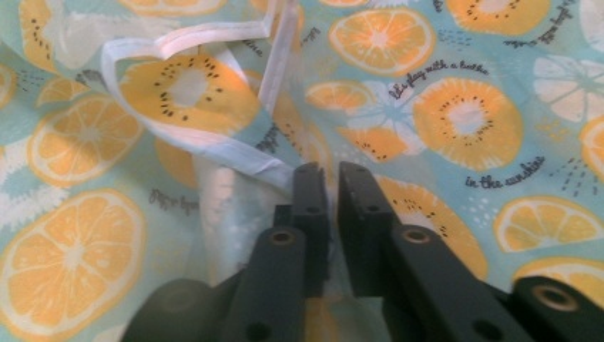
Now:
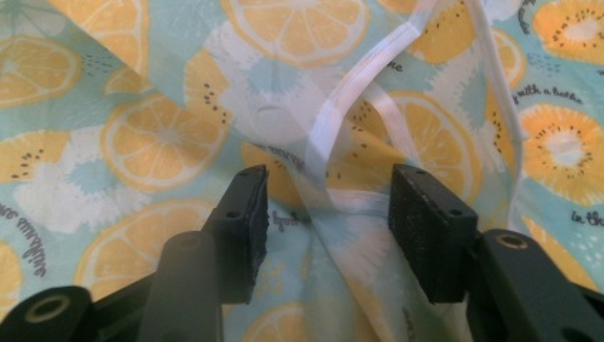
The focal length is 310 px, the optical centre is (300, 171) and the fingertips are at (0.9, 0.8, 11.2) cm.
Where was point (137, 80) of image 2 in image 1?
[67, 88]
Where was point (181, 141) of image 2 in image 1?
[101, 138]
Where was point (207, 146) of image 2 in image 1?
[125, 140]
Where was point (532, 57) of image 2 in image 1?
[443, 34]
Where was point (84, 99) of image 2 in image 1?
[19, 113]
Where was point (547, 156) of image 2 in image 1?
[449, 126]
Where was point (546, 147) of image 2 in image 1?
[448, 118]
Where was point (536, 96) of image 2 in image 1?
[443, 70]
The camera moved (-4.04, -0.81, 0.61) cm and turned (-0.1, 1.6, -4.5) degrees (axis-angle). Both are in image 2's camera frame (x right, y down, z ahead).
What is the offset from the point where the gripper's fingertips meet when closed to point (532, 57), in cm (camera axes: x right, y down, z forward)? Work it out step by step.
Same point in image 1: (443, 34)
Lens distortion: small
Corrected for the turn = (443, 34) rotated by (0.1, -1.6, 4.5) degrees = (443, 46)
Parallax in x = 443 - 532 = -89 px
Pixels from centre = 443 - 300 = 143 px
Depth = (focal length × move right - pixels from centre × move ahead) / parallax = (310 × (-4.04) - 143 × 0.61) / (-89) = (-1252.4 - 87.23) / (-89) = -1339.63 / (-89) = 15.1 cm
Right of the camera = (x - centre x) × depth / focal length = (532 - 300) × 15.1 / 310 = 11.3 cm
Down from the camera = (y - centre y) × depth / focal length = (57 - 171) × 15.1 / 310 = -5.6 cm
From the fingertips = (right, down, depth) - fingertips = (11.3, -5.6, 15.1) - (0.9, 0.8, 11.2) = (10.4, -6.4, 3.9) cm
Between the fingers? no
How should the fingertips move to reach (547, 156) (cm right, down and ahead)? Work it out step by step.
Same point in image 1: (449, 126)
Lens distortion: small
Corrected for the turn = (449, 126) rotated by (0.1, -1.6, 4.5) degrees = (442, 137)
Parallax in x = 442 - 547 = -105 px
Pixels from centre = 442 - 300 = 142 px
Depth = (focal length × move right - pixels from centre × move ahead) / parallax = (310 × (-4.04) - 142 × 0.61) / (-105) = (-1252.4 - 86.62) / (-105) = -1339.02 / (-105) = 12.8 cm
Right of the camera = (x - centre x) × depth / focal length = (547 - 300) × 12.8 / 310 = 10.2 cm
Down from the camera = (y - centre y) × depth / focal length = (156 - 171) × 12.8 / 310 = -0.6 cm
From the fingertips = (right, down, depth) - fingertips = (10.2, -0.6, 12.8) - (0.9, 0.8, 11.2) = (9.3, -1.4, 1.6) cm
Between the fingers? no
